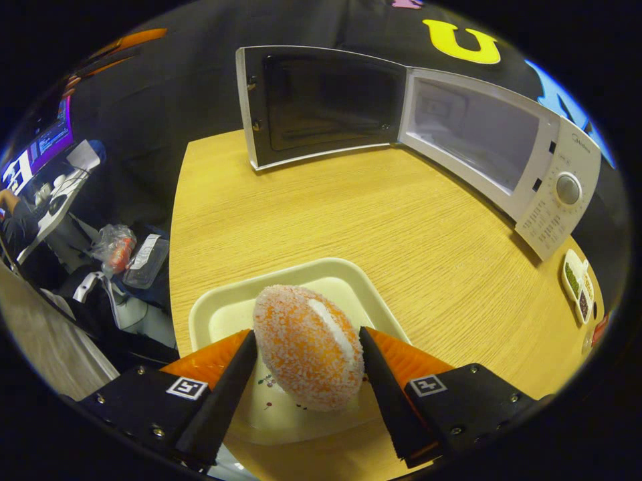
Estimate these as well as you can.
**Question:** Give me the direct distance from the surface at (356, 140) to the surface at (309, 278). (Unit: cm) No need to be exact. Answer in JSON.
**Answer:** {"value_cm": 32}

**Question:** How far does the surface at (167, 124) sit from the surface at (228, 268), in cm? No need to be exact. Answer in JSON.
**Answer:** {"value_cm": 103}

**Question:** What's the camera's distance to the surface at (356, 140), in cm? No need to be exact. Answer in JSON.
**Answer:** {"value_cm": 37}

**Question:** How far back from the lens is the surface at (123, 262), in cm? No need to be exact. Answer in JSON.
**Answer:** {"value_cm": 52}

